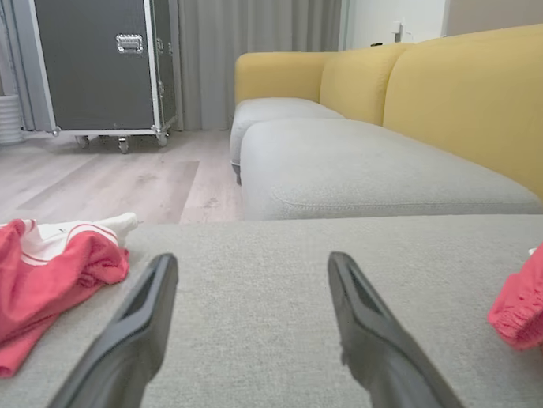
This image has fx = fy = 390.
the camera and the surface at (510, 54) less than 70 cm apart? Nope.
